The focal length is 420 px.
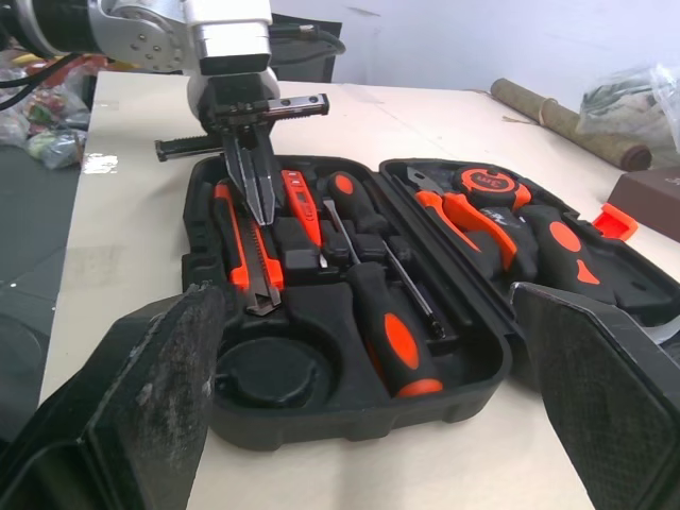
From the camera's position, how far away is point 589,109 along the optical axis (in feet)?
1.93

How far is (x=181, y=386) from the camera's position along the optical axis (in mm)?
70

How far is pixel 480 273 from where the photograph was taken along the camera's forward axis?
0.24 metres

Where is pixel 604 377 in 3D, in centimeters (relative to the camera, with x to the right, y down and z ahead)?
(4.2, 2.0, 6.6)

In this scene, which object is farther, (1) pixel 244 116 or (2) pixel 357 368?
(1) pixel 244 116

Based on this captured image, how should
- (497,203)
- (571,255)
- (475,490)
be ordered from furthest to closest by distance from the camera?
(497,203), (571,255), (475,490)

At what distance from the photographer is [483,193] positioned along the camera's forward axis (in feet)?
1.13

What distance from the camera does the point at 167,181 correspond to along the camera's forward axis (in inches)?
13.73

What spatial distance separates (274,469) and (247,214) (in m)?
0.17

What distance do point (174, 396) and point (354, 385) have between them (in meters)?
0.12

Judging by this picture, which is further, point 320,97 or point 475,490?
point 320,97

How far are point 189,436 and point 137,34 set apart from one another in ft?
1.09

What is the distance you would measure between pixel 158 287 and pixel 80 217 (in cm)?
10.3

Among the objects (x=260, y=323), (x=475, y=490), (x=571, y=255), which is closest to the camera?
(x=475, y=490)

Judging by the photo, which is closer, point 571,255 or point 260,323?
point 260,323

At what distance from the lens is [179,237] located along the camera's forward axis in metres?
0.28

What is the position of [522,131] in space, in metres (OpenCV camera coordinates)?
(0.286, -0.194, 0.652)

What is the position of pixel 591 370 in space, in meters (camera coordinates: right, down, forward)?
(0.042, 0.020, 0.070)

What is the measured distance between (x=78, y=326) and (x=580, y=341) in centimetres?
22.4

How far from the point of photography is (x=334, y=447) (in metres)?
0.17

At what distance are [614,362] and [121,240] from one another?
0.28 metres

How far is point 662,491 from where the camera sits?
0.190ft

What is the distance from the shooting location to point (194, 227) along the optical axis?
24.6cm
